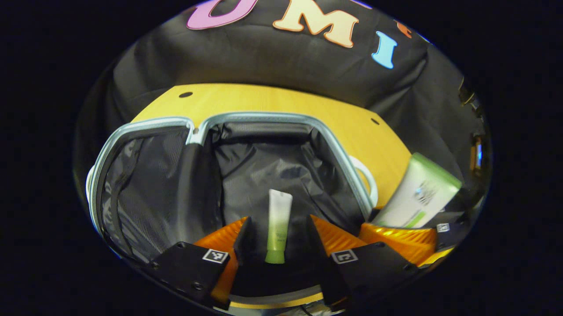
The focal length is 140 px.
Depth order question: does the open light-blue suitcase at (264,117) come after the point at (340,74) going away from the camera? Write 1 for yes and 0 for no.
0
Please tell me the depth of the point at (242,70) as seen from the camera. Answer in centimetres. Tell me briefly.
From where the picture was taken, the point at (242,70) is about 43.0 centimetres away.
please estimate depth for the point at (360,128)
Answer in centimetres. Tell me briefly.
The camera sees the point at (360,128) at a depth of 46.3 centimetres.
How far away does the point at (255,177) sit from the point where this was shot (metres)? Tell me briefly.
Seen from the camera, the point at (255,177) lies at a depth of 0.218 metres.
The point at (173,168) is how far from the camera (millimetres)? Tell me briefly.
In camera coordinates, the point at (173,168) has a depth of 161 millimetres.
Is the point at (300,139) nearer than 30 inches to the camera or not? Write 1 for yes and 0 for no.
1
